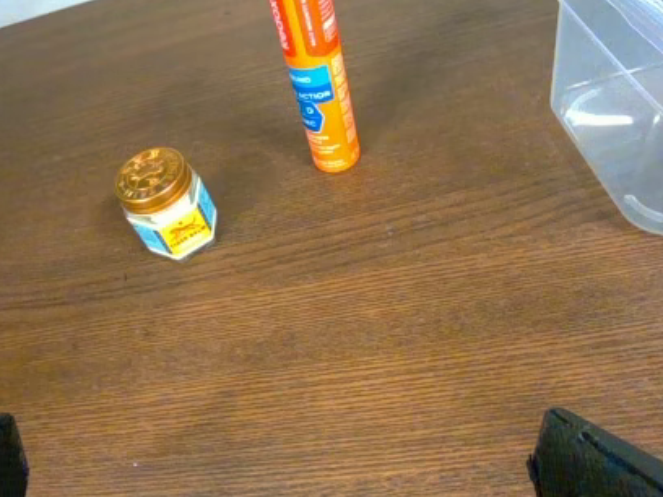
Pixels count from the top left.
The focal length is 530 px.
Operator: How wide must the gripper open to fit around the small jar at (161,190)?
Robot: approx. 4.1 centimetres
